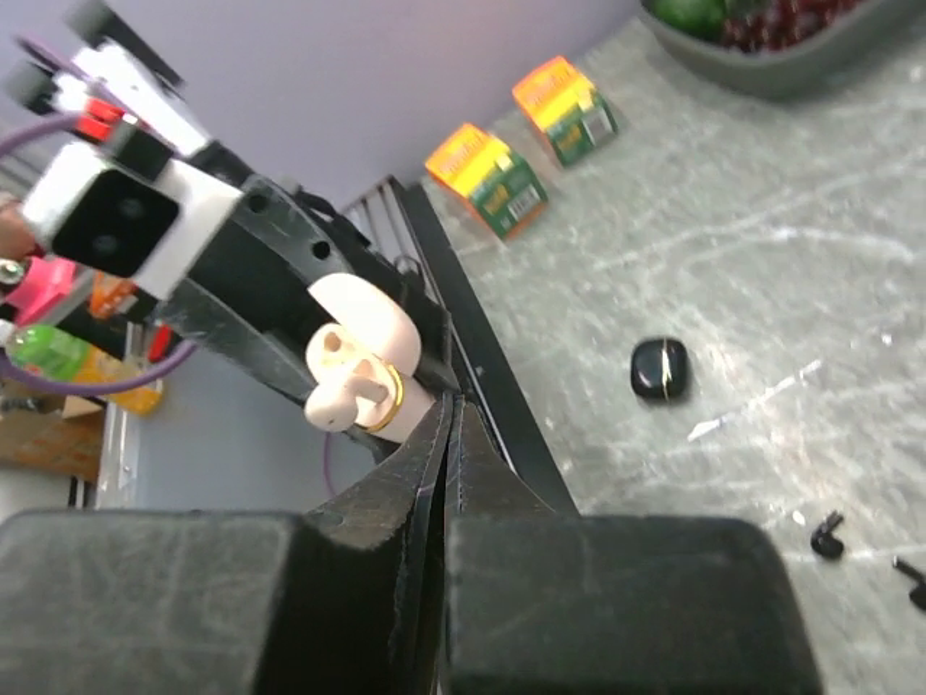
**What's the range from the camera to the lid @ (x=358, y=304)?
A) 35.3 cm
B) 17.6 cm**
B

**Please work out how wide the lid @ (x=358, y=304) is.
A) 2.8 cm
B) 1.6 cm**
B

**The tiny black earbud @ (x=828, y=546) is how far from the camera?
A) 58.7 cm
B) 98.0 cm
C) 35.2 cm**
C

